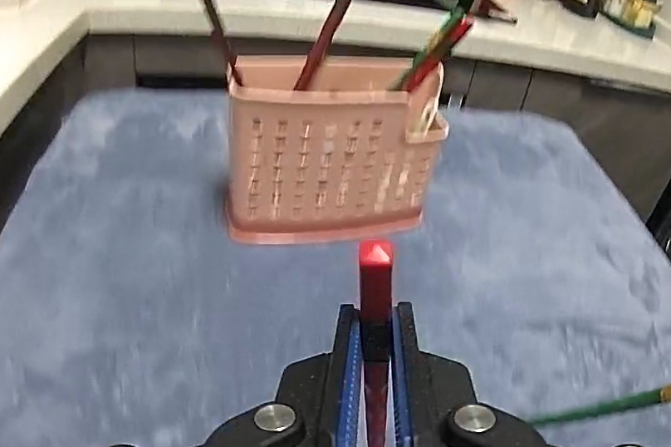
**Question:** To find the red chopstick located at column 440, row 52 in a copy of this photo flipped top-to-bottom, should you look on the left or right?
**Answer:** right

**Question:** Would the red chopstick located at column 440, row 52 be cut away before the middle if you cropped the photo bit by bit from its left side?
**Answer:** no

